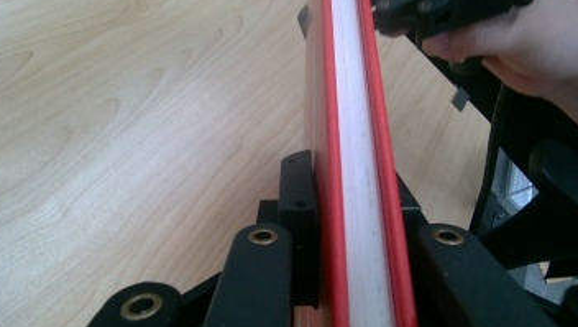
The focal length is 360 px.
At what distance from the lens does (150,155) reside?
0.278 m

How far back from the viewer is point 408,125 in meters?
0.441

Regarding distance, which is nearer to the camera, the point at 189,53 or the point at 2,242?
the point at 2,242

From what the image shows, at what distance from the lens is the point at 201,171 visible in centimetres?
29.1

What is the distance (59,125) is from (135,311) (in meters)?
0.245

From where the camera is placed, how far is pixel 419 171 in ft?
1.363

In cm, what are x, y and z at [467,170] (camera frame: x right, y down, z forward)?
(23.4, 0.9, 46.1)

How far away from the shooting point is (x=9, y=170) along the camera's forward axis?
232mm

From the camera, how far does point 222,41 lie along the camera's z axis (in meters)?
0.359

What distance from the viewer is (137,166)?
270 millimetres

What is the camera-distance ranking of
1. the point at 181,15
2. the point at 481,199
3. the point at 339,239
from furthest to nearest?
the point at 481,199
the point at 181,15
the point at 339,239

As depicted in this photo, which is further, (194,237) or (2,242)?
(194,237)

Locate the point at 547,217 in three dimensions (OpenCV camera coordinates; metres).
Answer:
(0.295, 0.062, 0.394)

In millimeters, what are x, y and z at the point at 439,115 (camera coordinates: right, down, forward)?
(204, -64, 481)

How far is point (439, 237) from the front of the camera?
75mm

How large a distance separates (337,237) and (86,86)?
275 mm

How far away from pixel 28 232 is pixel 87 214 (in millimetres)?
33

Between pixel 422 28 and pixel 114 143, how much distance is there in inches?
8.80

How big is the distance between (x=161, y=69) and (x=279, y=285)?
11.57 inches

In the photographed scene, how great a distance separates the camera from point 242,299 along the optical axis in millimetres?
57

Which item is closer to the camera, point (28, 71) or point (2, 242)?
point (2, 242)

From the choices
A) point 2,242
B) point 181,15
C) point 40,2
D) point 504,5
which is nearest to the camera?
point 504,5

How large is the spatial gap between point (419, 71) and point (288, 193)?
47.2cm
